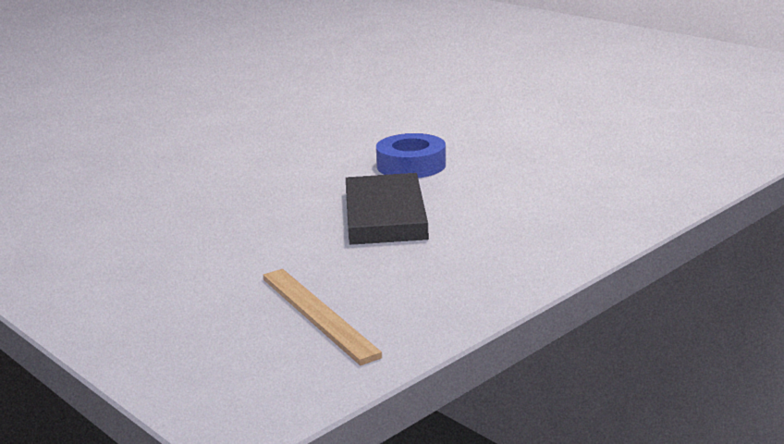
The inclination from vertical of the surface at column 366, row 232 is 0°.
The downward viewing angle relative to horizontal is 24°.
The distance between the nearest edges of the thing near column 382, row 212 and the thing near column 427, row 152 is 2.3 cm.
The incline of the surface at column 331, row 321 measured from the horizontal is 0°.
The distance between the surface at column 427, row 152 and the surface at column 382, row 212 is 11.7 cm.
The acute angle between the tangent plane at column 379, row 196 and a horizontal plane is 0°.
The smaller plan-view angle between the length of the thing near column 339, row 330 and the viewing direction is 30°.
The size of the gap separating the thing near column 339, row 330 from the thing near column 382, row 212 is 6.1 cm.
